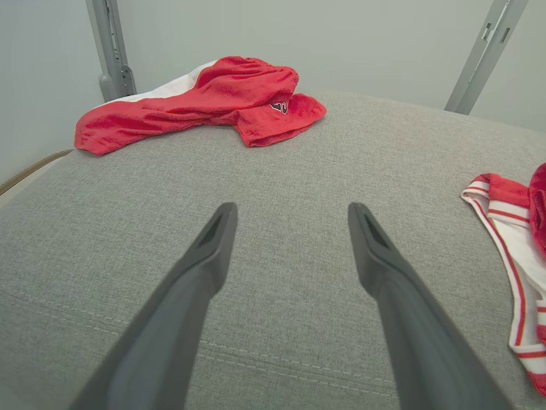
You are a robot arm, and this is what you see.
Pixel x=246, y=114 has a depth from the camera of 12 in.
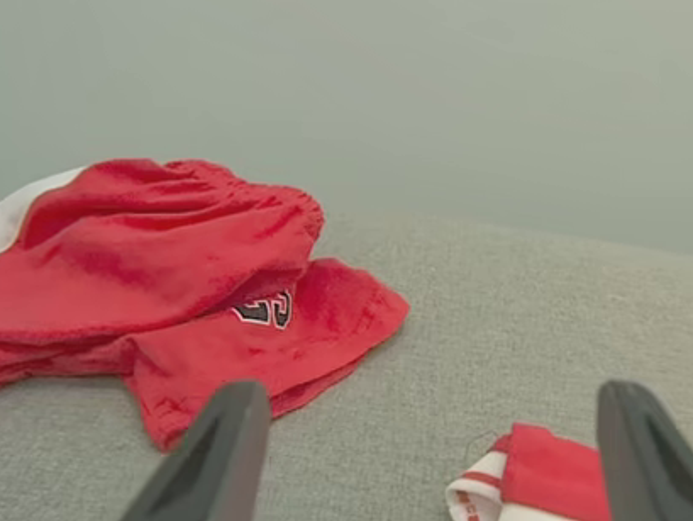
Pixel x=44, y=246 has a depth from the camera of 16 in.
